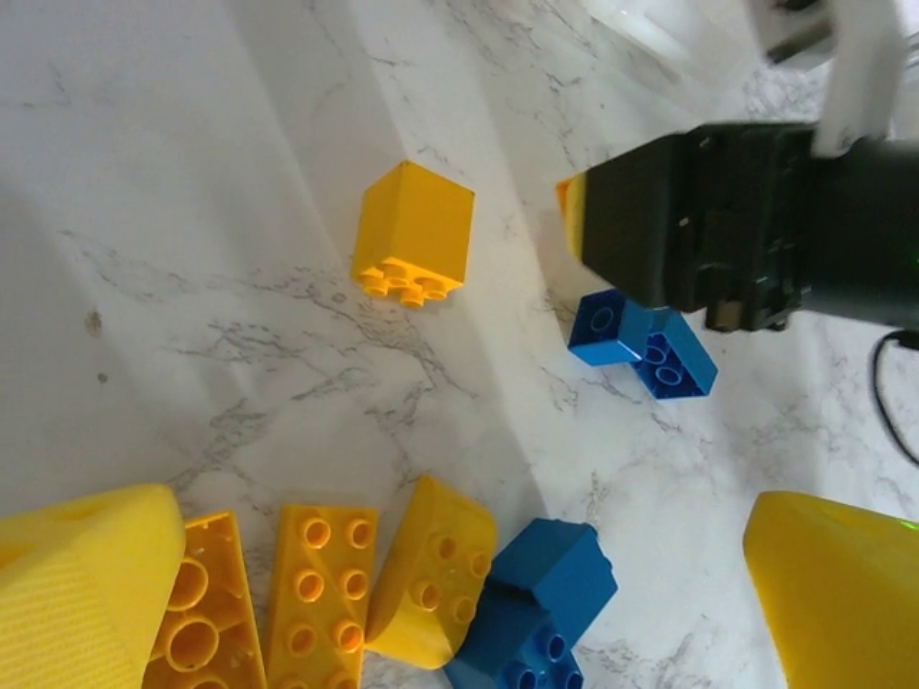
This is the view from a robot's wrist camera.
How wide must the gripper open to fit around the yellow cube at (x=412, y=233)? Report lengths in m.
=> approx. 0.043 m
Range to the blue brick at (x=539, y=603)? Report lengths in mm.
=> approx. 204 mm
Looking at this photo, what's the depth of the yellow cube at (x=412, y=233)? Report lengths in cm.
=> approx. 19.5 cm
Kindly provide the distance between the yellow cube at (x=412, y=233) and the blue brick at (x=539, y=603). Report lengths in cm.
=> approx. 14.1 cm
